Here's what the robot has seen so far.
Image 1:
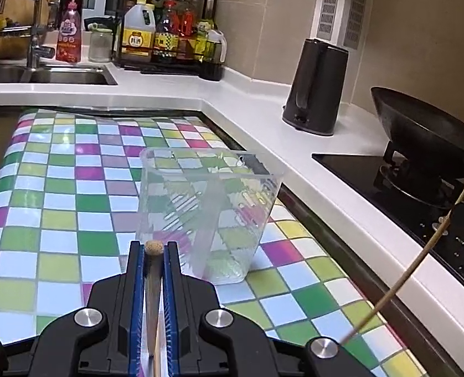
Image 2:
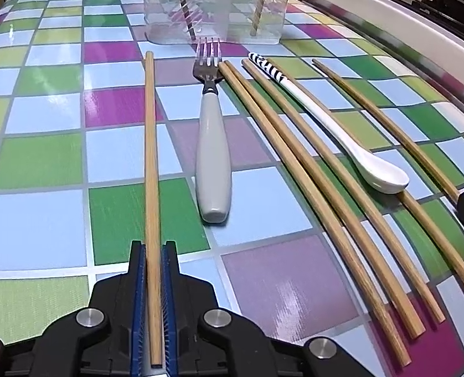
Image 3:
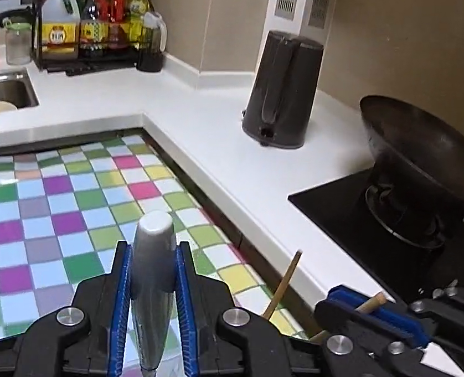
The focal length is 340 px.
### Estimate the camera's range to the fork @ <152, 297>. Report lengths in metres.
0.111 metres.

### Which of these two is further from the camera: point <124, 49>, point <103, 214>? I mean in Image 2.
Point <124, 49>.

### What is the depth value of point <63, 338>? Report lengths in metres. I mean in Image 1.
0.062 metres.

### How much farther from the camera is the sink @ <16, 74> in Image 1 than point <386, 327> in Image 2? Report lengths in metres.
0.908 metres.

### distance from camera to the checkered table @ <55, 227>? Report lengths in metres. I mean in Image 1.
0.407 metres.

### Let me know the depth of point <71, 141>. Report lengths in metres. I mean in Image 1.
0.639 metres.

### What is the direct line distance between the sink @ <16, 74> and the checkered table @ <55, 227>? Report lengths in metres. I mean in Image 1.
0.965 metres.

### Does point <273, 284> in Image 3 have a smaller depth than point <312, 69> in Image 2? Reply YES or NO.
NO.

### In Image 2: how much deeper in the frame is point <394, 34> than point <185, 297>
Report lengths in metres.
0.308 metres.

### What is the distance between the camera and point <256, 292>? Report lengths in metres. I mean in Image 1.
0.412 metres.

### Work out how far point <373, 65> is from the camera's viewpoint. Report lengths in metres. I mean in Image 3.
0.897 metres.

